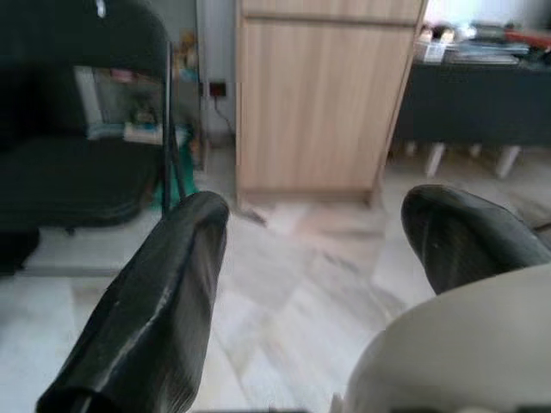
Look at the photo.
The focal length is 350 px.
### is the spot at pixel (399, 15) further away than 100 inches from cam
no

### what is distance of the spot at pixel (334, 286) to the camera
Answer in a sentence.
The spot at pixel (334, 286) appears at a camera distance of 40.1 inches.

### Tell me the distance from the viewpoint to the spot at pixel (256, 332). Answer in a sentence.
The camera depth at the spot at pixel (256, 332) is 34.8 inches.

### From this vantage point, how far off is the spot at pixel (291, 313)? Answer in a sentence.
Measured from the camera, the spot at pixel (291, 313) is 36.8 inches away.

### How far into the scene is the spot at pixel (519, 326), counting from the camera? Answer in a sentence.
The range from the camera to the spot at pixel (519, 326) is 2.0 inches.

